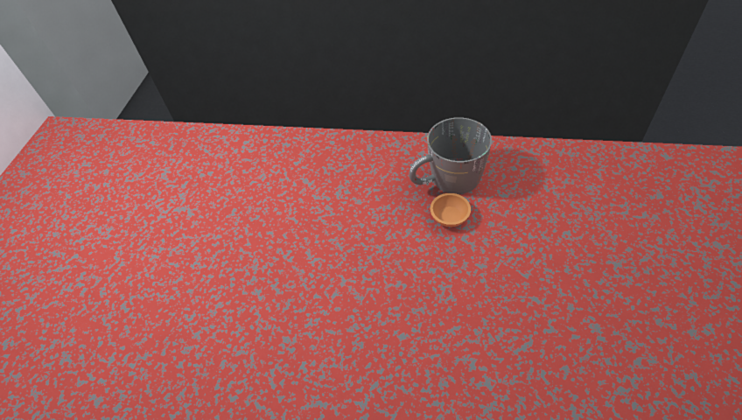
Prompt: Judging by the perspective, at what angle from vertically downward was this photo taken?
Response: about 39°

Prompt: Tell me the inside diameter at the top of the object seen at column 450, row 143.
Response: about 8.6 centimeters

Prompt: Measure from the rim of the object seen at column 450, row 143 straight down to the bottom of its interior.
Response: about 7.4 centimeters

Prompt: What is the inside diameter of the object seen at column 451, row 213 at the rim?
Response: about 4.9 centimeters

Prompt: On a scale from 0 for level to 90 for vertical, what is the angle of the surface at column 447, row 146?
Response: about 82°

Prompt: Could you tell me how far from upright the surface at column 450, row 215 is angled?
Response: about 90°

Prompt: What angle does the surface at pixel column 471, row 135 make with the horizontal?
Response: about 85°

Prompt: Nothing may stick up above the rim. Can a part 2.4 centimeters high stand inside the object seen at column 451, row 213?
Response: no

